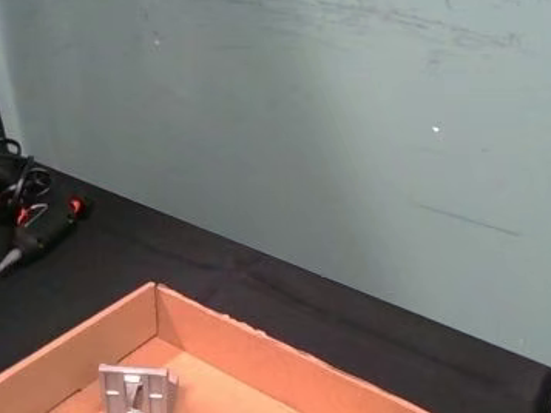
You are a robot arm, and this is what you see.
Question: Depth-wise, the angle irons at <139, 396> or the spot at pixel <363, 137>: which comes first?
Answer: the angle irons at <139, 396>

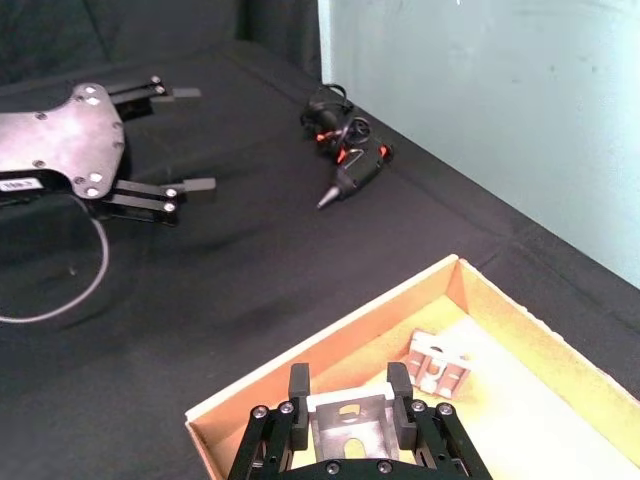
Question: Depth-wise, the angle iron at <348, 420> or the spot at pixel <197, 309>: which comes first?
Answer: the angle iron at <348, 420>

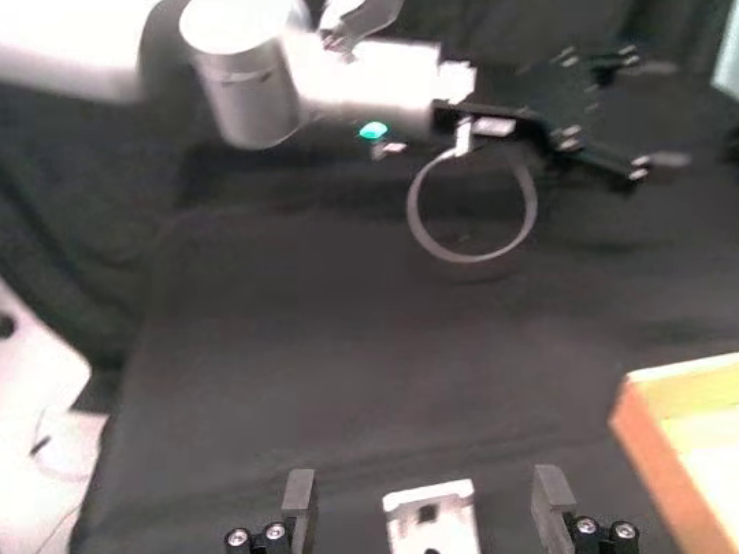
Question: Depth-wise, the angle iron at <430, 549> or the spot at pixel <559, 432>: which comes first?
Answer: the angle iron at <430, 549>

